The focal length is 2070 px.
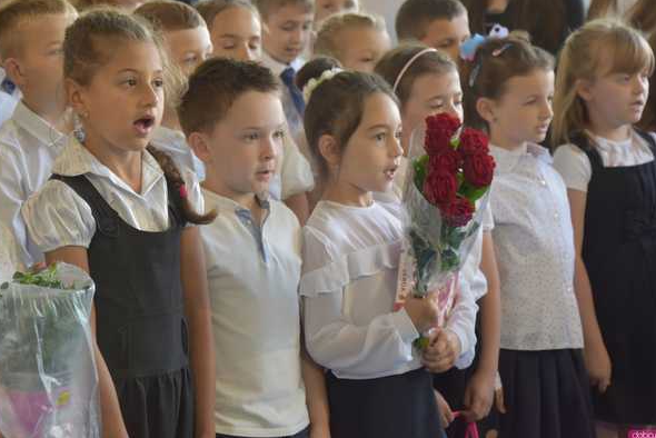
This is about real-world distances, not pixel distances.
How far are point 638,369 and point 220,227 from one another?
102 inches

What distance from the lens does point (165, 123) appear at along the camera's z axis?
581cm

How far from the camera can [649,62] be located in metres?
7.22

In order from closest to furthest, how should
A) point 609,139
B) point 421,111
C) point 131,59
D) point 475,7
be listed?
point 131,59, point 421,111, point 609,139, point 475,7

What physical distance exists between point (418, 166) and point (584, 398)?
6.59 ft

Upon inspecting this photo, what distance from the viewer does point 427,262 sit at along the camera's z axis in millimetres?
4755

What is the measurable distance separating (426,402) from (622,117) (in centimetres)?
223

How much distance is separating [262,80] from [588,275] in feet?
7.91

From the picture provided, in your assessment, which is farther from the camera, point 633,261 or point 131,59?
point 633,261

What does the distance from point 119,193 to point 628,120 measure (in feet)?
10.3

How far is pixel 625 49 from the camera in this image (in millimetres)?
7115

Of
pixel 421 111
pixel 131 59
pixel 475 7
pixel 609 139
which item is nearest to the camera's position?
pixel 131 59

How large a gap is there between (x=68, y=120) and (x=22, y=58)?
28cm

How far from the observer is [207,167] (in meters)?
4.95

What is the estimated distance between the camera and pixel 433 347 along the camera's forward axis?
16.4 feet

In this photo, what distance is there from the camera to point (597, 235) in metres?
6.98

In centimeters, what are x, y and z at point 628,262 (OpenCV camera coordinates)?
(101, 15, 696)

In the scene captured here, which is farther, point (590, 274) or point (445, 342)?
point (590, 274)

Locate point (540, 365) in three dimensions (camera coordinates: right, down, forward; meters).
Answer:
(0.65, 0.45, 6.34)

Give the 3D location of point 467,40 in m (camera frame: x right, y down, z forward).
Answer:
(0.48, -0.62, 7.15)

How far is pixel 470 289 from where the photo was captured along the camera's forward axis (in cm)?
557

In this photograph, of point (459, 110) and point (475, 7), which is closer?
point (459, 110)

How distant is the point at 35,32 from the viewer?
18.4ft
